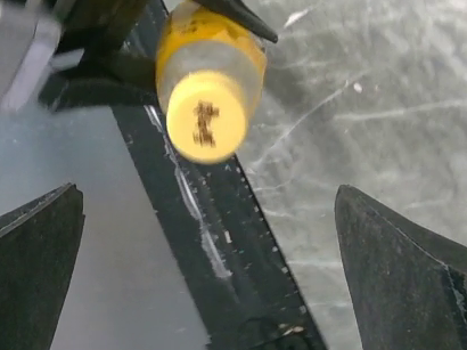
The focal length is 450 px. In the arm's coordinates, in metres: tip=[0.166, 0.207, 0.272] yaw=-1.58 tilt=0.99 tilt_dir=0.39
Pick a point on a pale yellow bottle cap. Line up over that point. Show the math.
Pale yellow bottle cap: pixel (207, 116)
Spot straight below the gripper: (381, 159)
Offset right in the image ≈ -0.004 m
Offset up in the image ≈ 0.026 m
Image right, in the arm's axes = (cos(yaw), sin(yaw)) = (cos(-1.58), sin(-1.58)) = (-0.009, -1.000)
Image up, in the arm's axes = (-sin(yaw), cos(yaw)) = (1.000, -0.009)
Move = offset right * image right + offset up * image up = -0.004 * (-0.009, -1.000) + 0.026 * (1.000, -0.009) = (0.026, 0.004) m
Goal = tip + move = (0.166, 0.207) + (0.026, 0.004) = (0.192, 0.211) m
Length of the move = sqrt(0.026^2 + 0.004^2) = 0.026 m
Lined up before moving (within 0.02 m)? 0.026 >= 0.02, so no
